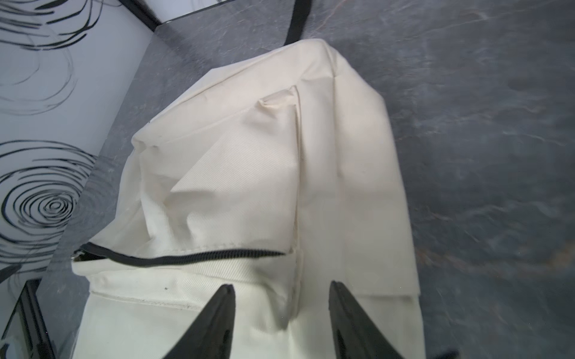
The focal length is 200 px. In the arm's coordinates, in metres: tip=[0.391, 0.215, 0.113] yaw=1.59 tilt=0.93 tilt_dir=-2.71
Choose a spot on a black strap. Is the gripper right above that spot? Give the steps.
Black strap: pixel (298, 14)
Going straight down, the gripper lands at: (311, 285)
Offset right in the image ≈ -0.026 m
Offset up in the image ≈ 0.334 m
Image right, in the arm's axes = (cos(yaw), sin(yaw)) = (cos(1.59), sin(1.59)) = (-0.019, 1.000)
Image up, in the arm's axes = (-sin(yaw), cos(yaw)) = (-1.000, -0.019)
Move = offset right × image right + offset up × image up = -0.026 × (-0.019, 1.000) + 0.334 × (-1.000, -0.019) = (-0.334, -0.032) m
New position = tip + move = (0.391, 0.215) + (-0.334, -0.032) = (0.057, 0.183) m
Distance to move = √((-0.334)² + (-0.032)²) = 0.336 m
Lined up (within 0.02 m)? 0.336 ≥ 0.02, so no
